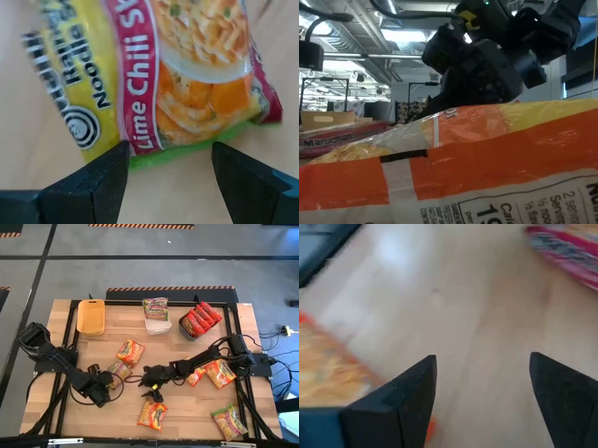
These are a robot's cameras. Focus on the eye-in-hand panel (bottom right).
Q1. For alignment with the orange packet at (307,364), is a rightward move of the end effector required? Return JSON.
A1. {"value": false}

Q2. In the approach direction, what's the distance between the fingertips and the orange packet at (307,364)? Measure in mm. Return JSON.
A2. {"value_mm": 7}

